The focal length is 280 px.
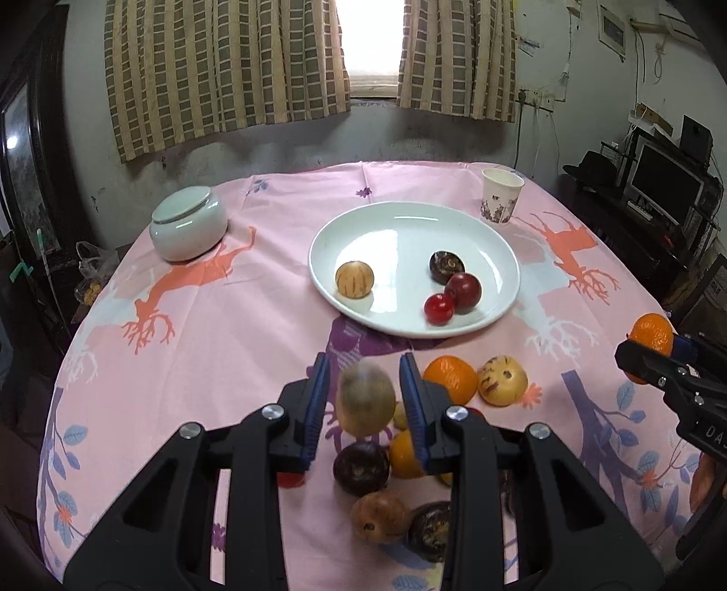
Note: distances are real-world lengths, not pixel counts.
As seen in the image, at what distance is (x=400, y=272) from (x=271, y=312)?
0.159 m

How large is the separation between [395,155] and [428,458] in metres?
1.108

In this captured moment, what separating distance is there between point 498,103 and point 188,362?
3.686ft

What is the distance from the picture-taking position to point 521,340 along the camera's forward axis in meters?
0.263

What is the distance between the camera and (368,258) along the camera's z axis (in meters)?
0.359

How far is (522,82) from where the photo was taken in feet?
2.566

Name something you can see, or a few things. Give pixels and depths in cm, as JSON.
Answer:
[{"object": "dark brown fruit", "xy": [361, 468], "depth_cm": 16.8}, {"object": "plum", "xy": [464, 291], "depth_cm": 26.6}, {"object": "spotted yellow fruit", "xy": [502, 380], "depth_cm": 20.6}, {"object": "tan fruit", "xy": [355, 280], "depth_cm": 28.8}, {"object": "pale lidded jar", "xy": [189, 223], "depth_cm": 34.5}, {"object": "white plate", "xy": [409, 223], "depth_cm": 40.7}]

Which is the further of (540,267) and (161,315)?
(540,267)

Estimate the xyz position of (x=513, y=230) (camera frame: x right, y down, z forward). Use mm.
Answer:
(248, -95, 409)

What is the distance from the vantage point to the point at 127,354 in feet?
0.794

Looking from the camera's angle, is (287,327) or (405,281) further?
(405,281)

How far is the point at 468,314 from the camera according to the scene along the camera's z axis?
0.280 meters

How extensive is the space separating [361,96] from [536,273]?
2.828 feet

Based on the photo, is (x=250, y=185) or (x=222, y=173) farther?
(x=222, y=173)

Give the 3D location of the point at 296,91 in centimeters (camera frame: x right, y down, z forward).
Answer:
(-21.7, -63.4, 71.8)

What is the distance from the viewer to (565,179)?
1.070 m

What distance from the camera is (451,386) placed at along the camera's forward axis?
7.82 inches

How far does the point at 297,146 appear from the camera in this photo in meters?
0.926
